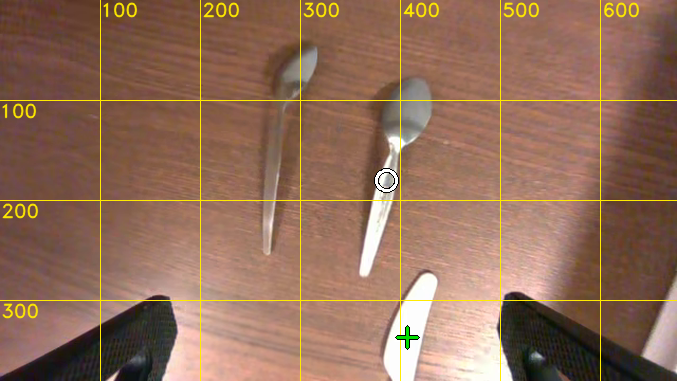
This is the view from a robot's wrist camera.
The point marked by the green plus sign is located 16.6 centimetres from the end effector's fingertips.
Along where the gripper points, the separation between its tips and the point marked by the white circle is 13.3 centimetres.
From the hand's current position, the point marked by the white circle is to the right.
